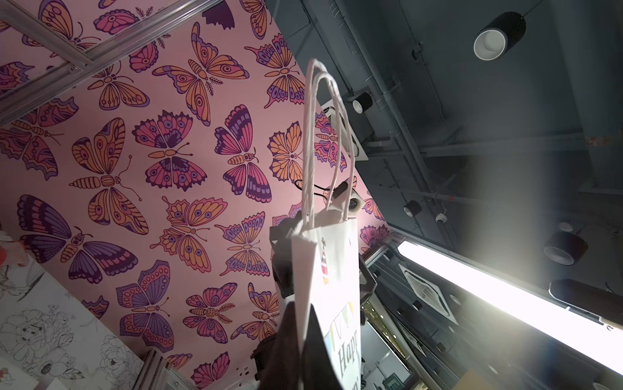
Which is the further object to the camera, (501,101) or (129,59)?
(501,101)

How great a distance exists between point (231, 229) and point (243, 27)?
0.612 metres

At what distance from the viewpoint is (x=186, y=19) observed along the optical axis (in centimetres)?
64.0

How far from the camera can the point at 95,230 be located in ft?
2.082

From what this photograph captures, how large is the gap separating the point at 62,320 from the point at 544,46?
2.537 m

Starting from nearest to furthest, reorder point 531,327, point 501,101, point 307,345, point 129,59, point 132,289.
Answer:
point 307,345, point 531,327, point 129,59, point 132,289, point 501,101

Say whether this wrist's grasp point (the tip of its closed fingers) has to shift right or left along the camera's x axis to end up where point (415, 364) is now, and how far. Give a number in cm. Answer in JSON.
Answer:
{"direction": "right", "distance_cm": 3.4}

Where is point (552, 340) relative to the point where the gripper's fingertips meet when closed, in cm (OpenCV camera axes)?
(48.4, 21.8, 32.7)

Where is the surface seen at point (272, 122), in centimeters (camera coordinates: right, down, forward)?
(-9.9, -22.0, 74.9)

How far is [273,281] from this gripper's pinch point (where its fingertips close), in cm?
76.5

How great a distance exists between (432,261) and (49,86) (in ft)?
3.808

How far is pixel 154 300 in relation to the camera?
69.6 cm

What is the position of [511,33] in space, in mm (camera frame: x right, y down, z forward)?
(1011, -708, 1052)

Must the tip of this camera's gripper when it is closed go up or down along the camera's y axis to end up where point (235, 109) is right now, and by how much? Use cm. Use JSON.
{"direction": "up", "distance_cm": 29.8}

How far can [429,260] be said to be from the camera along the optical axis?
70.1 cm

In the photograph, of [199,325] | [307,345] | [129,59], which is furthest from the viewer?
[199,325]

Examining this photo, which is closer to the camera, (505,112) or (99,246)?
(99,246)

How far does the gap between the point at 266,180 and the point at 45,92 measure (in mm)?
606

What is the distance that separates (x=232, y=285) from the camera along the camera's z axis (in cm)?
76.3

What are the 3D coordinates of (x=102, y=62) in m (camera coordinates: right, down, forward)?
(-0.538, -0.324, 0.590)

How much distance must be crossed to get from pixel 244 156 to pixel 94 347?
618 mm

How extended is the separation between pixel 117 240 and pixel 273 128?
57.3 cm

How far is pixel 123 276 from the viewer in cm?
66.5

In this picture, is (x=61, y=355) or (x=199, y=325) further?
(x=199, y=325)

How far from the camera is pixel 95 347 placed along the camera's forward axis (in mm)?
568

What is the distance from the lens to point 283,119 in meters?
0.760

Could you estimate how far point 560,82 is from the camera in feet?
4.537
